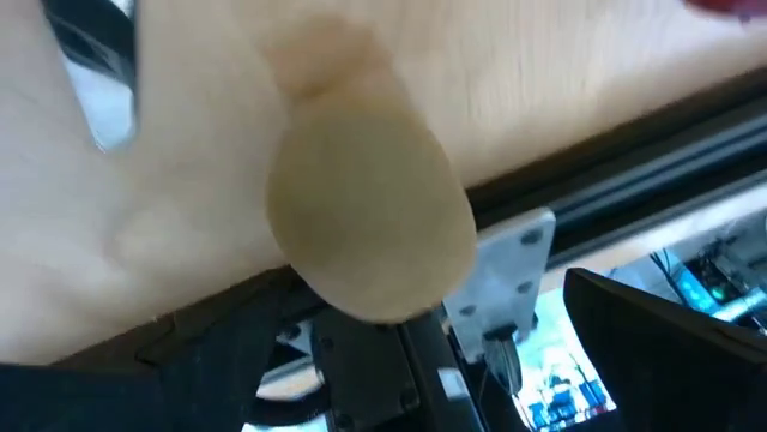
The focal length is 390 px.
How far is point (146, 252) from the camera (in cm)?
12.0
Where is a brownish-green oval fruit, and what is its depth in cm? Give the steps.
Pixel: (368, 211)
Endpoints: (282, 249), (448, 163)
Span in the image = sqrt((448 - 282)**2 + (249 - 163)**2) = 187 px
Actual span ~ 4.4 cm
Depth = focal length * actual span / span in the image = 390 * 4.4 / 187 = 9.2 cm
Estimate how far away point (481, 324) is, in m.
0.214
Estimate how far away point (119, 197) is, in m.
0.100
